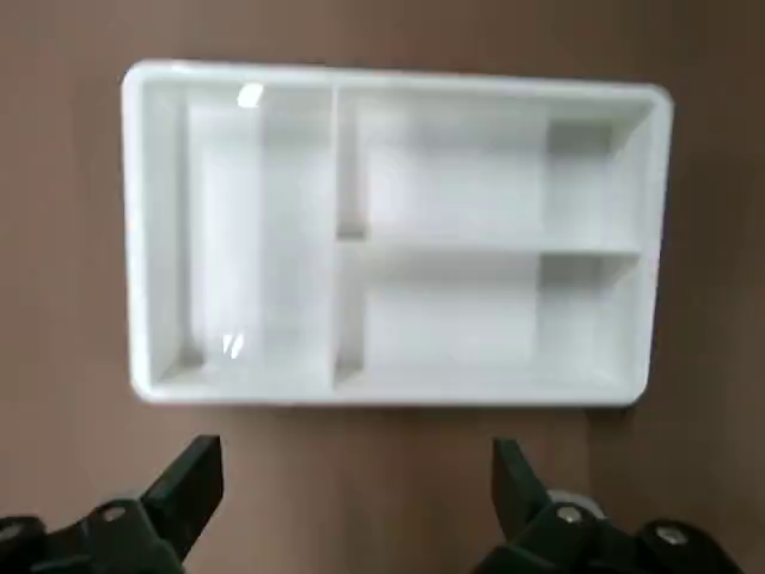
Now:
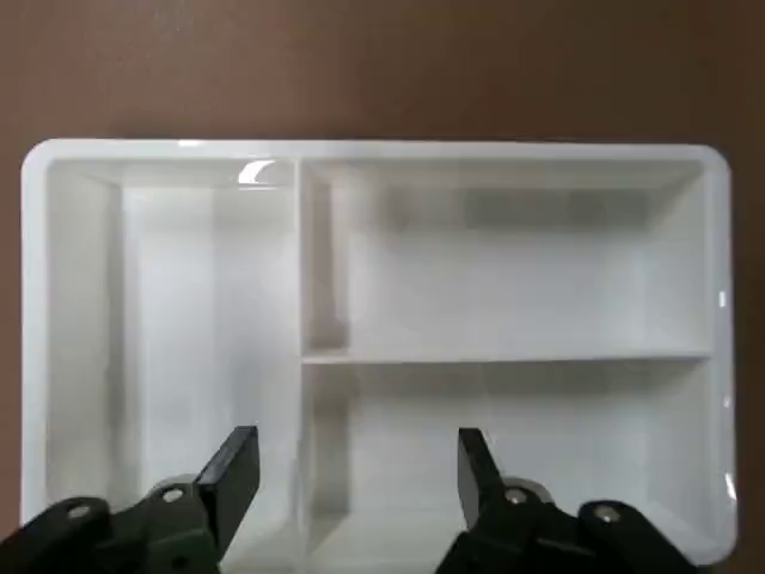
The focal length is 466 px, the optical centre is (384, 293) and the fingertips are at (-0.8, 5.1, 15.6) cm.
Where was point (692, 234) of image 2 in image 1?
[639, 158]
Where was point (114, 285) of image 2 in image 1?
[182, 184]
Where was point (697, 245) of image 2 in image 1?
[641, 166]
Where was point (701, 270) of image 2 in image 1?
[642, 187]
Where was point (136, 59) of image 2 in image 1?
out of view
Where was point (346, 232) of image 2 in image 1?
[369, 146]
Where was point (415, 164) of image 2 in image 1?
[428, 93]
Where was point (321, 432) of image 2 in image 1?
[346, 303]
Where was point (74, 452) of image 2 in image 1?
[161, 317]
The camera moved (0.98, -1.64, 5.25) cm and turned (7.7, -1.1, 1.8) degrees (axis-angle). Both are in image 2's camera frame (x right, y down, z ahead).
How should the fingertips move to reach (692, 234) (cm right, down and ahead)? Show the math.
Match in image 1: (639, 158)
Lens distortion: small
Corrected for the turn = (639, 158) rotated by (-7.7, 1.1, -1.8) degrees = (639, 215)
Parallax in x = 639 − 692 = -53 px
Pixels from centre = 639 − 384 = 255 px
Depth = (focal length × move right − pixels from centre × move ahead) ÷ parallax = (466 × 0.98 − 255 × 5.25) ÷ (-53) = (456.68 − 1338.75) ÷ (-53) = -882.07 ÷ (-53) = 16.6 cm
Right of the camera ≈ 11.1 cm
Down from the camera ≈ -2.1 cm
Offset = (right, down, depth) − fingertips = (11.1, -2.1, 16.6) − (-0.8, 5.1, 15.6) = (11.9, -7.2, 1.0) cm
Between the fingers? no
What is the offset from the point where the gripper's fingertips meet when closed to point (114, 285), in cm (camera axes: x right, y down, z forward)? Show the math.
Match in image 1: (182, 184)
Lens distortion: small
Corrected for the turn = (182, 184) rotated by (-7.7, 1.1, -1.8) degrees = (194, 255)
Parallax in x = 194 − 114 = 80 px
Pixels from centre = 194 − 384 = -190 px
Depth = (focal length × move right − pixels from centre × move ahead) ÷ parallax = (466 × 0.98 − (-190) × 5.25) ÷ 80 = (456.68 − (-997.5)) ÷ 80 = 1454.18 ÷ 80 = 18.2 cm
Right of the camera ≈ -10.7 cm
Down from the camera ≈ -0.3 cm
Offset = (right, down, depth) − fingertips = (-10.7, -0.3, 18.2) − (-0.8, 5.1, 15.6) = (-9.9, -5.4, 2.6) cm
Between the fingers? no
